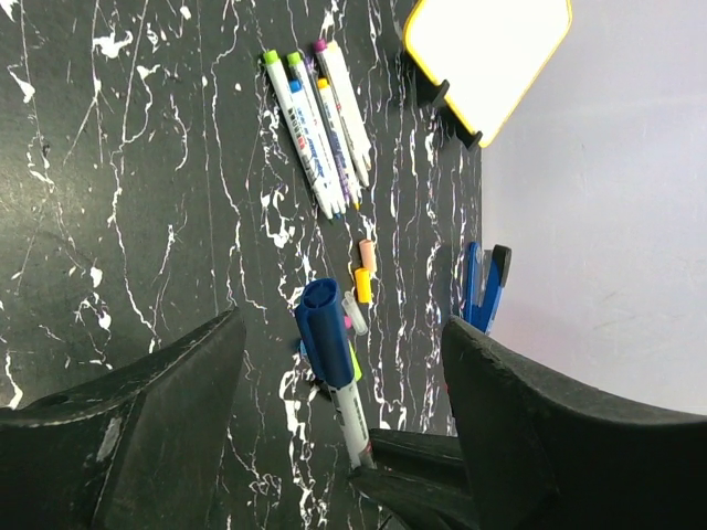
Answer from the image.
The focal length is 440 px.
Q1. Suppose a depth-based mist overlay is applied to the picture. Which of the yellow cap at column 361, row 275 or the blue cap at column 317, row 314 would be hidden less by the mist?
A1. The blue cap.

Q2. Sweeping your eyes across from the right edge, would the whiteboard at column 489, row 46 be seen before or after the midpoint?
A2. Before.

